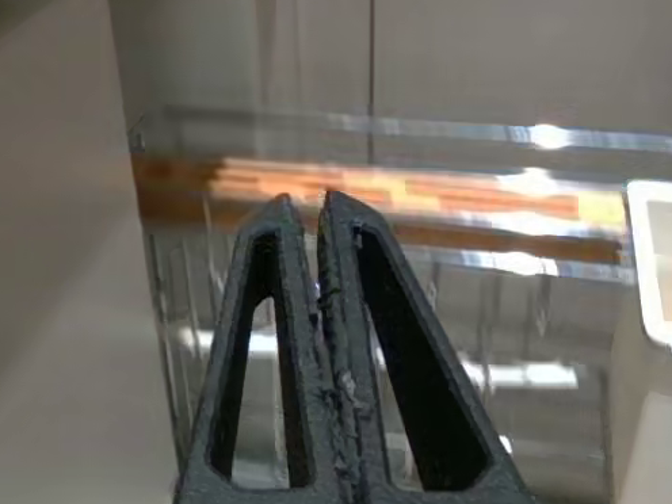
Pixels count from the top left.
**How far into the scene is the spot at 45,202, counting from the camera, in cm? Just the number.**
35.7

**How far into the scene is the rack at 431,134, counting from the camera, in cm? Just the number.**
78.8

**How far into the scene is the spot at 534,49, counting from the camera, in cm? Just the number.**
73.4

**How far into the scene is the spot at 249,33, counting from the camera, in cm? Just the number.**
68.0

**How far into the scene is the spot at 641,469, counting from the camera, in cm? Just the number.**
53.5

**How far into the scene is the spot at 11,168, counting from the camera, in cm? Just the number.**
32.7

